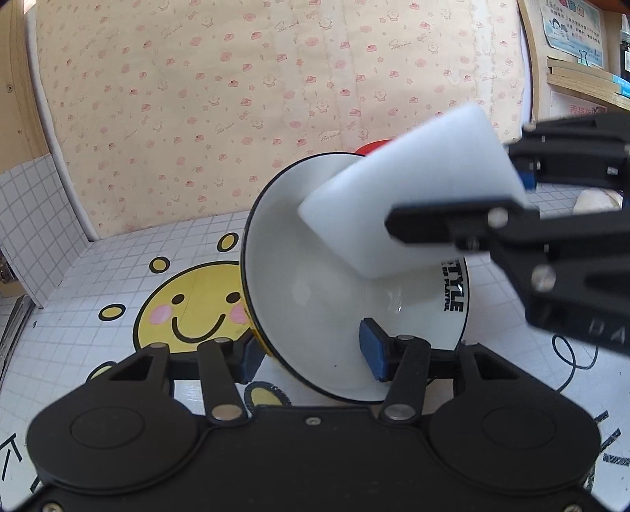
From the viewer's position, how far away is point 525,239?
0.214ft

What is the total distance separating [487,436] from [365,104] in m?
0.29

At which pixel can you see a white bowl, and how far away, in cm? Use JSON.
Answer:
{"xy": [315, 276], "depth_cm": 13.2}

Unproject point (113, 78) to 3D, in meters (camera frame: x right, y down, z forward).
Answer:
(-0.211, -0.190, 0.211)

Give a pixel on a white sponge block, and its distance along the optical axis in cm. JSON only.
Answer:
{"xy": [420, 167], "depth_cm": 9.6}

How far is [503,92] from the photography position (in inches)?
9.48

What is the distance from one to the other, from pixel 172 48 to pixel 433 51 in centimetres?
25.7

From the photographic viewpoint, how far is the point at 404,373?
0.08 metres

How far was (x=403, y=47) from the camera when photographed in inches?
8.68

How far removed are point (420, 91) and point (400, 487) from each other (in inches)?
12.31

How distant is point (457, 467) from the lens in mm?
38

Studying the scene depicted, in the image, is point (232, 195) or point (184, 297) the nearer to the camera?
point (184, 297)

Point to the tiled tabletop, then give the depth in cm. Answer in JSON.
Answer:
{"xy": [118, 256], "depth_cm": 28.8}

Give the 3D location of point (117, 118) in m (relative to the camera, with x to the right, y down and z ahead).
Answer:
(-0.215, -0.154, 0.242)

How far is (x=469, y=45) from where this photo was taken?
212 millimetres

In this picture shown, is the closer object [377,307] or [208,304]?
[377,307]

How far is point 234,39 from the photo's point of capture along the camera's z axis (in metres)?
0.21

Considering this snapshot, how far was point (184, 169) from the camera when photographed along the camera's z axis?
295 mm

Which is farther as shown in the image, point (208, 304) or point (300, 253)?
point (208, 304)

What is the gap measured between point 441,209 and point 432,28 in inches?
9.79
